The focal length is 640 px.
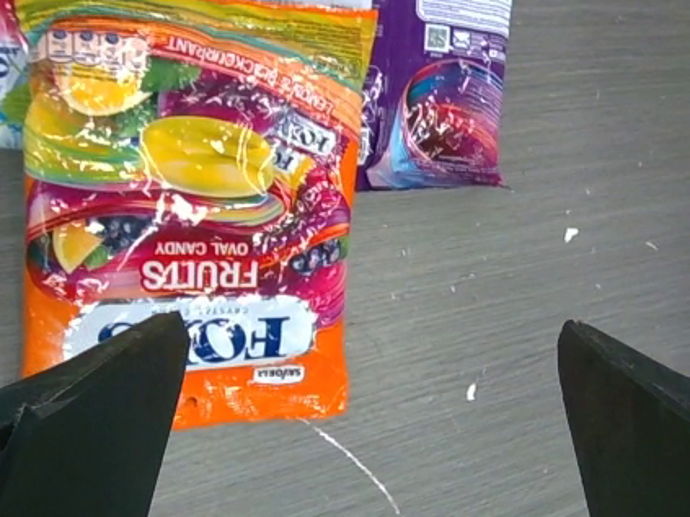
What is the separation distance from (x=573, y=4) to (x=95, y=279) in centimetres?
29.0

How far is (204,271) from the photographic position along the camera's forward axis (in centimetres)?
25.8

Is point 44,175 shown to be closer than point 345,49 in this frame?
Yes

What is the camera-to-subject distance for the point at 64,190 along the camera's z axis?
233 millimetres

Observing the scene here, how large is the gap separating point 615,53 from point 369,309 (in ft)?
0.698

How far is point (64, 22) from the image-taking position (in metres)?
0.227

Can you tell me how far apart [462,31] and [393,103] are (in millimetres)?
48

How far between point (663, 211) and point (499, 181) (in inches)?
5.19

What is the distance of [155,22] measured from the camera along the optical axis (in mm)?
238

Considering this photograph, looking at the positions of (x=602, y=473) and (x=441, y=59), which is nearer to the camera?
(x=602, y=473)

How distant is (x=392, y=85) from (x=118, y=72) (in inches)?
4.56

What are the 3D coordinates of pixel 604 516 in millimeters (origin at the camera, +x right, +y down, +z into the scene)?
(48, 48, 116)

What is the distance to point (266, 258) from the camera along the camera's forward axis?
266mm

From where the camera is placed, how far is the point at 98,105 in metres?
0.234

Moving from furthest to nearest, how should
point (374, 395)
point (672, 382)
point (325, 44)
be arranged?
point (374, 395) > point (325, 44) > point (672, 382)

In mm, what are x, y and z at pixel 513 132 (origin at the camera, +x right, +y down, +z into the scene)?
(91, -68, 341)

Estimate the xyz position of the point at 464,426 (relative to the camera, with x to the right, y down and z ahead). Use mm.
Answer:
(64, 90, 339)

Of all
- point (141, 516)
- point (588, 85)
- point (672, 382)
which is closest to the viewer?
point (672, 382)

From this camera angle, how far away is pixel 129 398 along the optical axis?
0.118 meters

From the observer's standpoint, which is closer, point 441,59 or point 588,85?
point 441,59

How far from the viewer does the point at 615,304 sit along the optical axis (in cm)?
37.5

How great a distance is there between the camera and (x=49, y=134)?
8.94 inches

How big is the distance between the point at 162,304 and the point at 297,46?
0.116m
